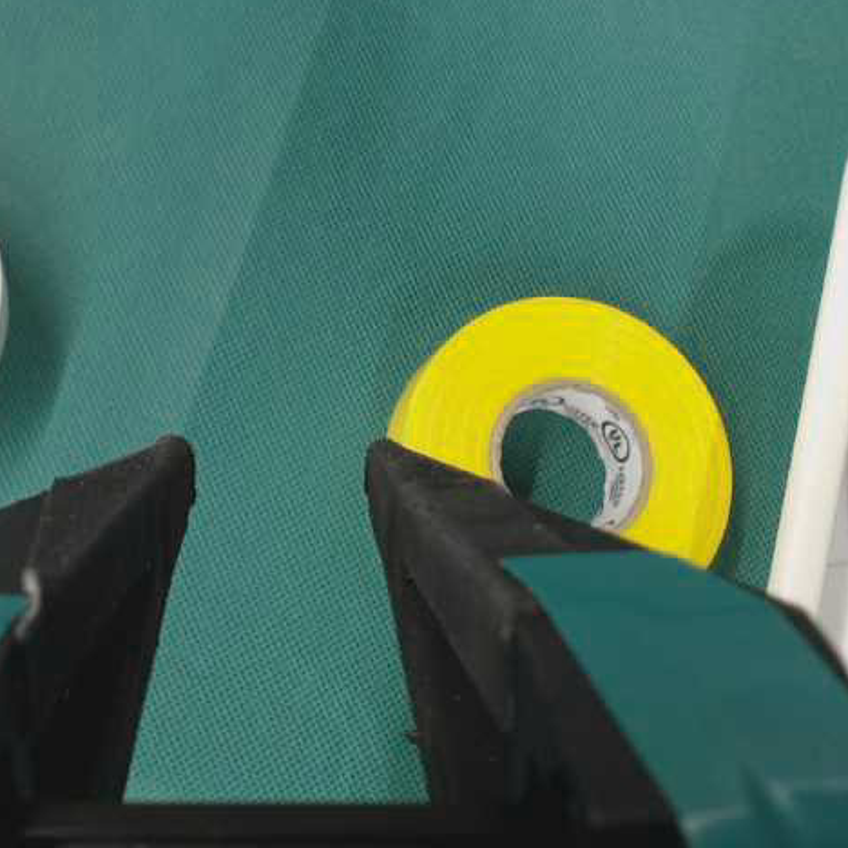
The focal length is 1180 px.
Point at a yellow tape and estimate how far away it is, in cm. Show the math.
Position in the image: (580, 359)
Opposite edges: (439, 348), (730, 469)
Size in the image = √((730 − 439)² + (469 − 348)²) = 315 px
Real size ≈ 7.0 cm
Depth = focal length × real size ÷ size in the image = 1180 × 7.0 ÷ 315 = 26.2 cm
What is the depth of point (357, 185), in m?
0.276
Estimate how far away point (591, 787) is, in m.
0.077
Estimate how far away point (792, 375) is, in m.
0.286
